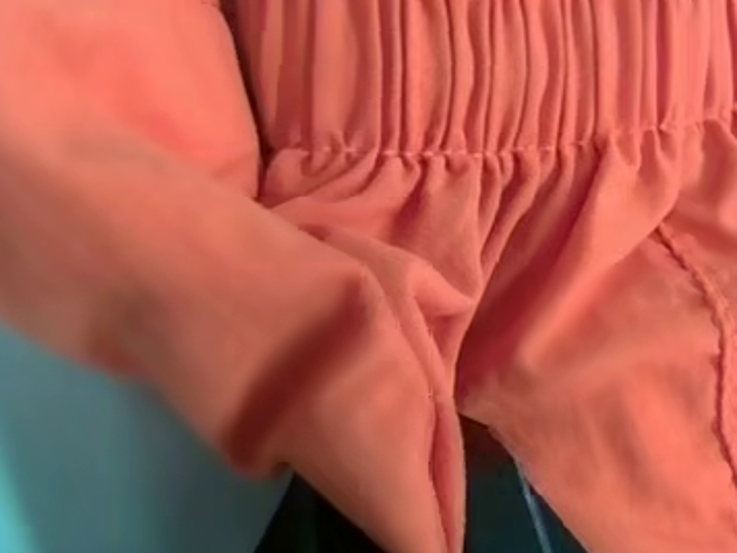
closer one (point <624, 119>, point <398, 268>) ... point <398, 268>
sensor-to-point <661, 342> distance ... 4.0 inches
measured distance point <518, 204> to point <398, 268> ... 0.9 inches
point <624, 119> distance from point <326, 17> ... 1.7 inches
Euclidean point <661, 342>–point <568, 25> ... 1.6 inches
